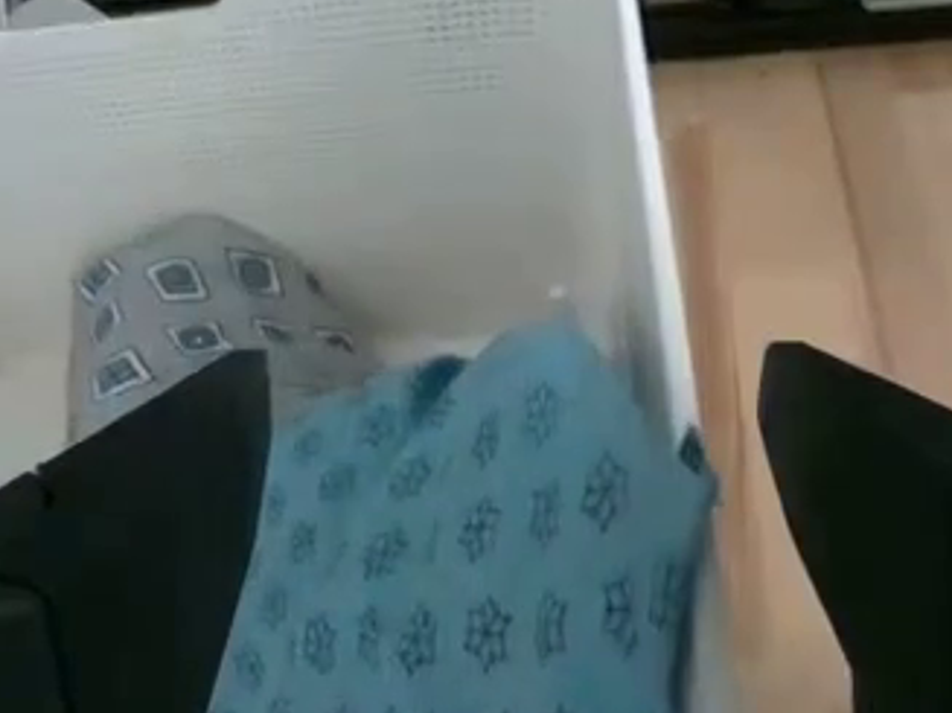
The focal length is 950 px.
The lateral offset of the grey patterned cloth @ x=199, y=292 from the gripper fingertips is 96 mm to the left.
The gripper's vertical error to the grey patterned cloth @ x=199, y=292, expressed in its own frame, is 73 mm down.
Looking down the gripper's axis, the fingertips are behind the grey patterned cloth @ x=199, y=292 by 196 mm.
